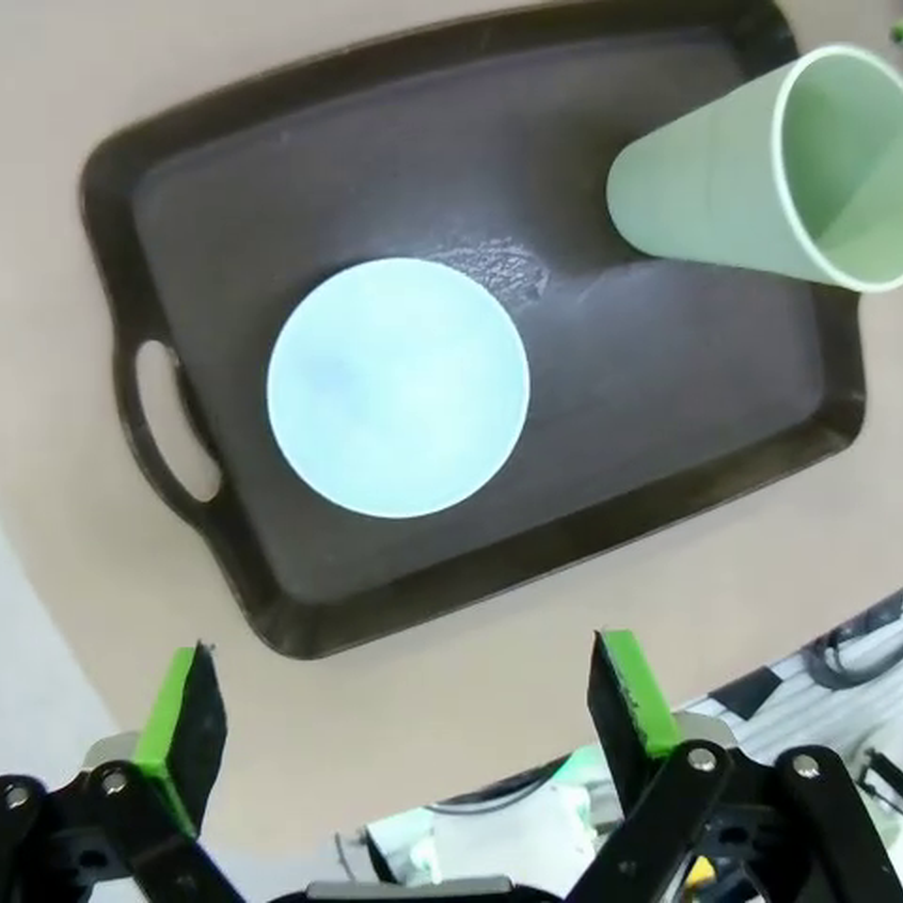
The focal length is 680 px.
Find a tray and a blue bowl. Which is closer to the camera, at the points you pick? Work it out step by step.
Tray: at (693, 394), depth ≈ 37.7 cm
Blue bowl: at (399, 386), depth ≈ 29.5 cm
Depths: 29.5 < 37.7
Closer: blue bowl
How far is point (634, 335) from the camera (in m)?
0.360
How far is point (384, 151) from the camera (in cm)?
31.1
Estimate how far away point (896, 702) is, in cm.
72.3
